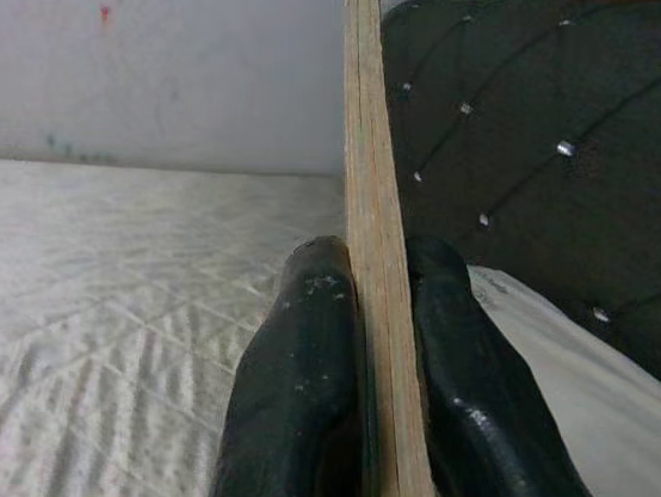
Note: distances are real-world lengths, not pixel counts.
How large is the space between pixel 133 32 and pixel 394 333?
1328mm

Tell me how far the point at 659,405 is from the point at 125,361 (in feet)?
2.071

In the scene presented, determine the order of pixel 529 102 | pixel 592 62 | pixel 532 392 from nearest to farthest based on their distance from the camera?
pixel 532 392 → pixel 592 62 → pixel 529 102

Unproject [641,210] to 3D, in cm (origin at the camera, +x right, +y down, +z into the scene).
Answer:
(37.5, -4.5, 57.6)

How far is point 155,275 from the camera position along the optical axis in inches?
33.67

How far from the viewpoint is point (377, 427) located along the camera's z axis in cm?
6.6

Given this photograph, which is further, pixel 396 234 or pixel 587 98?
pixel 587 98

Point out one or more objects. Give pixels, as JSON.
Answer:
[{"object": "book", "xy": [370, 188]}]

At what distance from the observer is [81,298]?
77.0cm

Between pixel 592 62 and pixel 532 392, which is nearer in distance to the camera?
pixel 532 392

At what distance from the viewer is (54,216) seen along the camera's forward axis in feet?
3.238

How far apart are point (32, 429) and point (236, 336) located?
28.1cm

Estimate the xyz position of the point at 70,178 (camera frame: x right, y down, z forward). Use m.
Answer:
(-0.629, -0.170, 1.174)

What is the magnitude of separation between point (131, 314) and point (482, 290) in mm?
522

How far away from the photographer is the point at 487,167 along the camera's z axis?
848 millimetres

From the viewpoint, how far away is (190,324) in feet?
2.473

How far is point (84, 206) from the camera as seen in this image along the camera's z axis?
1.051m

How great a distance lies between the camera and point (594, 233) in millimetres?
639
